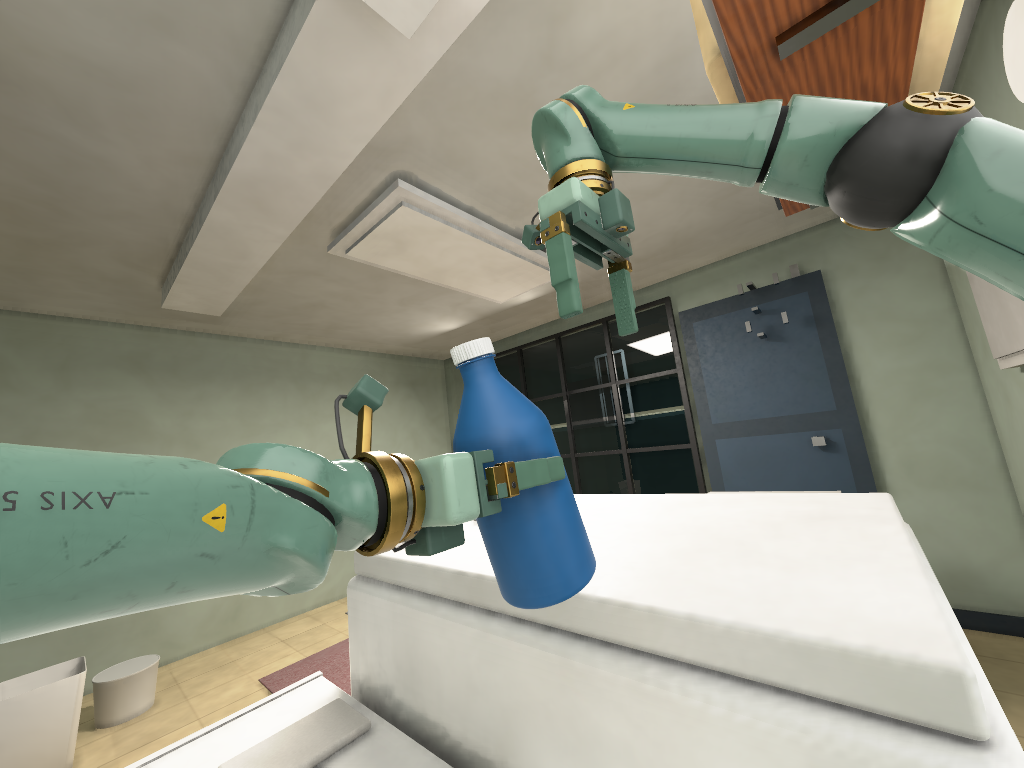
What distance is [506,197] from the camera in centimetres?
211.5

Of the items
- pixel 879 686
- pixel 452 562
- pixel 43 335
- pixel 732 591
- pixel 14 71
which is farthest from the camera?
pixel 43 335

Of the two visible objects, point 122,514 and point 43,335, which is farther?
point 43,335

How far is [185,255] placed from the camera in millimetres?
2114

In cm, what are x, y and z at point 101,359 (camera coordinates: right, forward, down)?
(-321.9, 302.0, -19.2)

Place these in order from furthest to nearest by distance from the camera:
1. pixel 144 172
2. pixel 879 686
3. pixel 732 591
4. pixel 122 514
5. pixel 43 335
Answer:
pixel 43 335 → pixel 144 172 → pixel 732 591 → pixel 879 686 → pixel 122 514

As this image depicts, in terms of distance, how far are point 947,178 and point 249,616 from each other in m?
4.639

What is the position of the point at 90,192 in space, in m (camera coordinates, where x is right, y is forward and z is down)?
(-1.911, 1.746, -0.868)

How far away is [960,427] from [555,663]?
125.92 inches

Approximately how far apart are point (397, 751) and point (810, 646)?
702 mm

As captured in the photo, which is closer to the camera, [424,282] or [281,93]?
[281,93]

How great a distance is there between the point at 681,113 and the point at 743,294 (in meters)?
3.095

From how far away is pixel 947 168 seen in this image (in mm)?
265

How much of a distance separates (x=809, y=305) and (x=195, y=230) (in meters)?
3.861

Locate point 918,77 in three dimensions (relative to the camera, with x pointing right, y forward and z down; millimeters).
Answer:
(935, 886, -705)

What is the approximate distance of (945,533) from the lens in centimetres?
235.2

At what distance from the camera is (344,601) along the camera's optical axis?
390.6 centimetres

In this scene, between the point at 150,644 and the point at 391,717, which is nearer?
the point at 391,717

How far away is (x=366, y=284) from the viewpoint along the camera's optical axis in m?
2.958

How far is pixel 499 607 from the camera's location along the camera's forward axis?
0.652m

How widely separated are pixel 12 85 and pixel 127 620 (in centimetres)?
339.9

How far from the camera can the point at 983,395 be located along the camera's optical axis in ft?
7.475

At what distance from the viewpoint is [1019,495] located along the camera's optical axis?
84.28 inches
